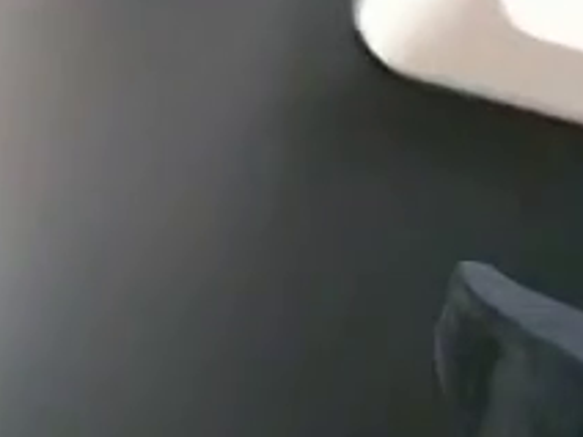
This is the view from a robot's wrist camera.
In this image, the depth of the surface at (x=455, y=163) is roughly 35.3 cm.
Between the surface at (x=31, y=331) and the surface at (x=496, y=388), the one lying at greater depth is the surface at (x=31, y=331).
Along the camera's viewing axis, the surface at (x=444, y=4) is 29.9 cm out.
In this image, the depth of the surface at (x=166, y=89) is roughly 32.6 cm.
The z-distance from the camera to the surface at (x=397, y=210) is 34.1 cm.
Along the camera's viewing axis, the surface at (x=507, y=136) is 36.3 cm out.
